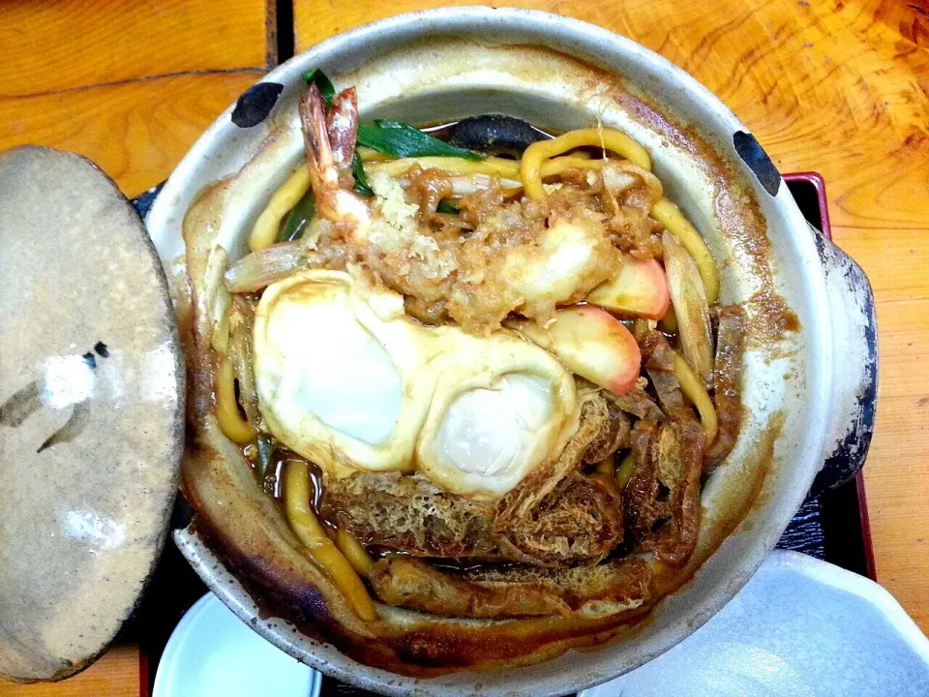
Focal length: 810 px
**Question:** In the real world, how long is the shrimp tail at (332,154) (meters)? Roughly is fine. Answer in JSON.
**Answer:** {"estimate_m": 0.05}

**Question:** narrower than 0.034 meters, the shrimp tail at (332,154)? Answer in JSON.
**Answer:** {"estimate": true}

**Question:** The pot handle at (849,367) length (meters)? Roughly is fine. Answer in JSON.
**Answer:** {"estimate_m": 0.07}

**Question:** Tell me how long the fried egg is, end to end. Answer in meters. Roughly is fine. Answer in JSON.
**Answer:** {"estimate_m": 0.10}

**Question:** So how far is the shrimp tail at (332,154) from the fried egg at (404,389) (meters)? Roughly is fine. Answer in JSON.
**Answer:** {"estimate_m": 0.08}

